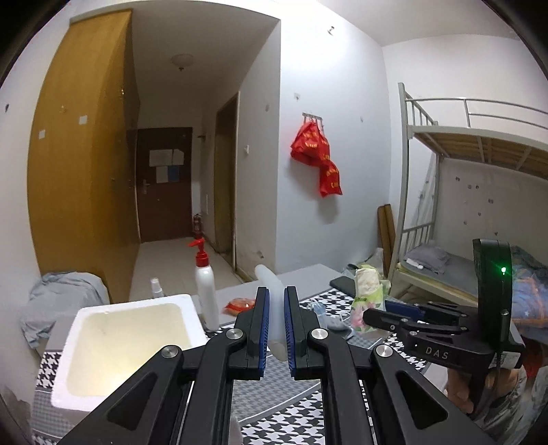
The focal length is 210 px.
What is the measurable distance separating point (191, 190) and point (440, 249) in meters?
3.840

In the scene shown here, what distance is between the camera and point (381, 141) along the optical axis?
1.995 meters

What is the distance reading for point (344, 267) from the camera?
2.092 metres

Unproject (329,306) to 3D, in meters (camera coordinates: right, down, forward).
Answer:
(0.144, 0.180, 0.530)

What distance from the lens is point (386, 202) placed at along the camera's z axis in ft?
7.476

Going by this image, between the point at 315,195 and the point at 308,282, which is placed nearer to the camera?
the point at 308,282

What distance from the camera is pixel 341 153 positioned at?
5.653 ft

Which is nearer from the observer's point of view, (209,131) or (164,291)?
(164,291)

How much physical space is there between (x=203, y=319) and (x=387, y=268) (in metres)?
2.269

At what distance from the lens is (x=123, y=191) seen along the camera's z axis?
77.61 inches

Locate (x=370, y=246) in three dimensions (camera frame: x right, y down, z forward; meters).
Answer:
(1.090, 0.095, 2.268)

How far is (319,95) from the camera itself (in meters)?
1.445

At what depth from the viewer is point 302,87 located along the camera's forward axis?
4.437ft

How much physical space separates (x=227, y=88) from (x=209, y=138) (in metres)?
0.920

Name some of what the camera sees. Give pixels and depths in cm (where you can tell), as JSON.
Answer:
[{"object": "pale translucent tube", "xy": [274, 301]}, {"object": "white foam box", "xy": [135, 342], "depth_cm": 22.9}]

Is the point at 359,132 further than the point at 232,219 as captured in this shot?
No

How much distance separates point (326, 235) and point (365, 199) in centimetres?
63.7

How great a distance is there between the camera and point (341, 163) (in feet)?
5.738
